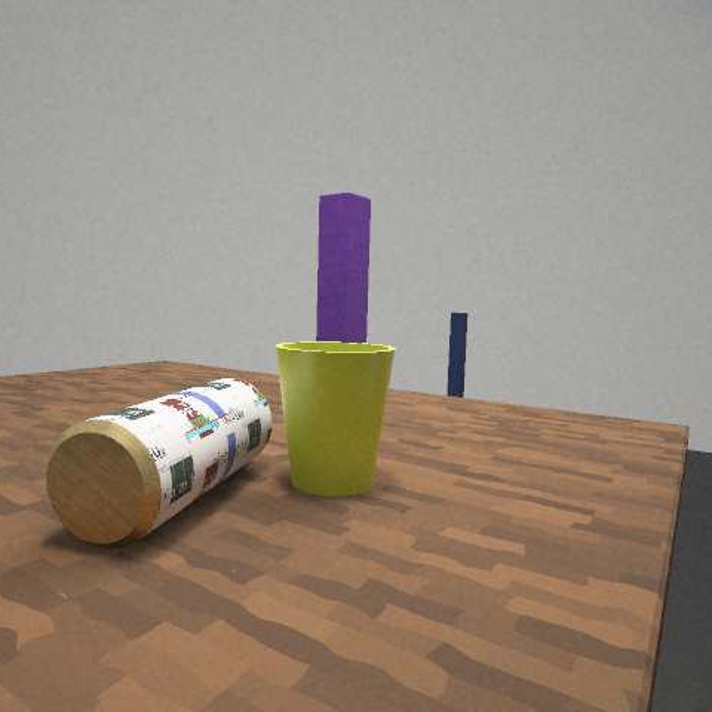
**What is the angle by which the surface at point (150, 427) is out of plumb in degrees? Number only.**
56

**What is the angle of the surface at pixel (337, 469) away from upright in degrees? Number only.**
7

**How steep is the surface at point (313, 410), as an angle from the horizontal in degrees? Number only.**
83

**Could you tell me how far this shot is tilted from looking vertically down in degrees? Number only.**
84

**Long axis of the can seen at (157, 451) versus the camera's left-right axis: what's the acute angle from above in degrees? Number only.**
78

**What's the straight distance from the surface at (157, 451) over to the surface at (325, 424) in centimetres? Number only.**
9.1

